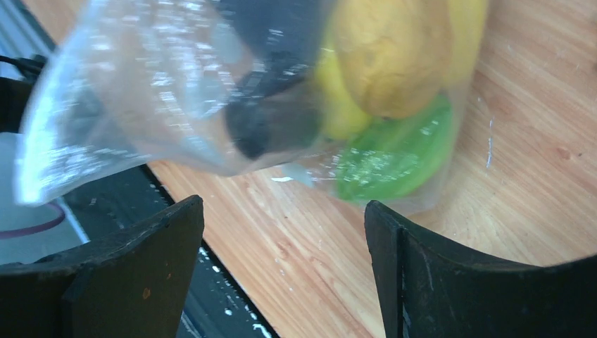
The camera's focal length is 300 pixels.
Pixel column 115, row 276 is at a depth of 0.077 meters.
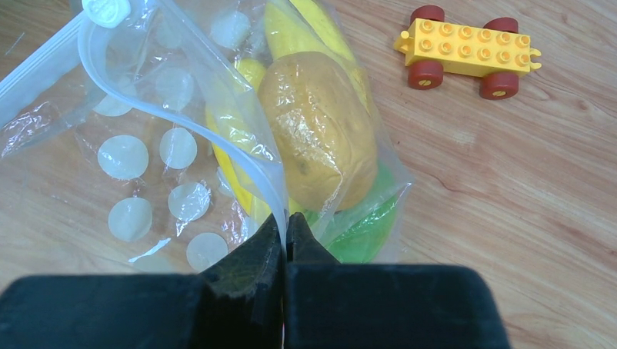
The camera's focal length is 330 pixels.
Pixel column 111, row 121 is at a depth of 0.247 meters.
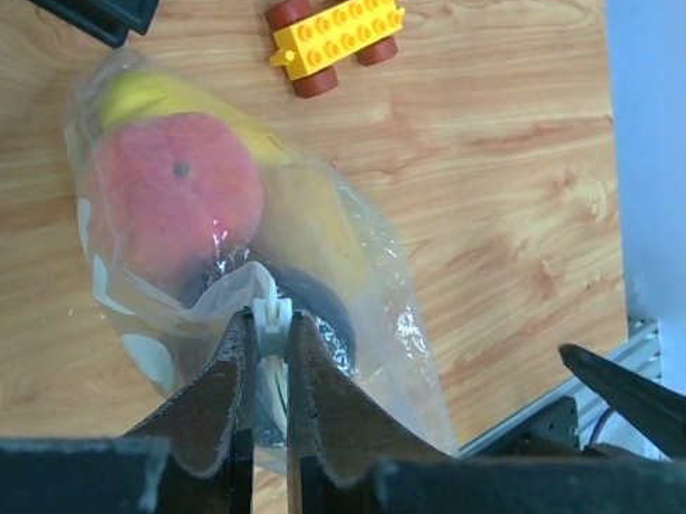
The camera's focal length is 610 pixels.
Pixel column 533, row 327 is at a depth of 0.609 meters.
